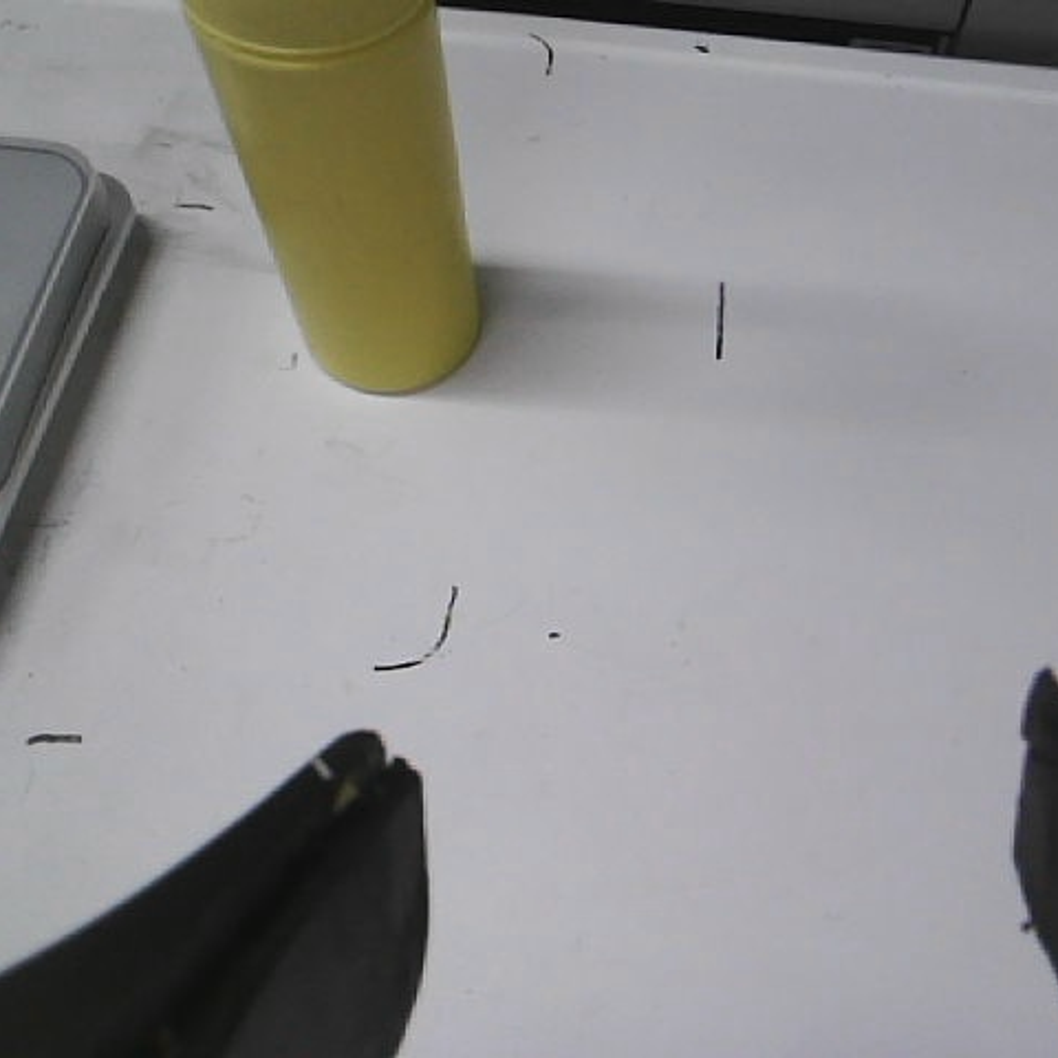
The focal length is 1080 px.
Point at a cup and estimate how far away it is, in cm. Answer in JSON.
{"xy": [329, 87], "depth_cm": 27.3}
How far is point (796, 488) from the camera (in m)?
0.389
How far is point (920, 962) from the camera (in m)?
0.312
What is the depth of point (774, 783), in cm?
33.4
